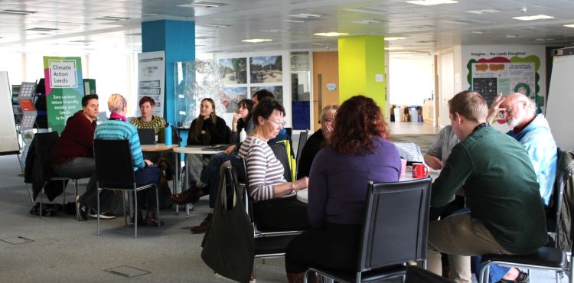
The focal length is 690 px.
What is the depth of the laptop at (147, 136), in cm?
793.0
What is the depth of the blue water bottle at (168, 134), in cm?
782.6
